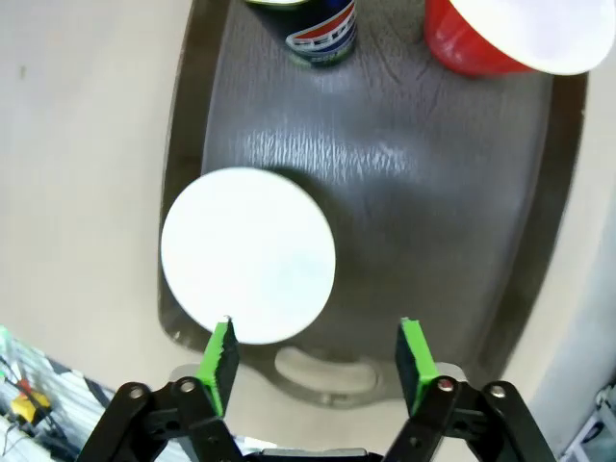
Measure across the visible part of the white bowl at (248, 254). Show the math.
Actual size: about 11.3 cm
Opposite edges: (163, 224), (332, 284)
Apparent size = sqrt((332 - 163)^2 + (284 - 224)^2) = 179 px
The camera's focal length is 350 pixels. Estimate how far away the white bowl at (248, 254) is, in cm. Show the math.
Distance from the camera = focal length * actual size / apparent size = 350 * 11.3 / 179 = 22.1 cm
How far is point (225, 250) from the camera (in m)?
0.210
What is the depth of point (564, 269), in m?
0.241
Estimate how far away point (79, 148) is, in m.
0.266
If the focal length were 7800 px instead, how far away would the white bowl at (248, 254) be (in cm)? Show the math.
Distance from the camera = focal length * actual size / apparent size = 7800 * 11.3 / 179 = 492.4 cm
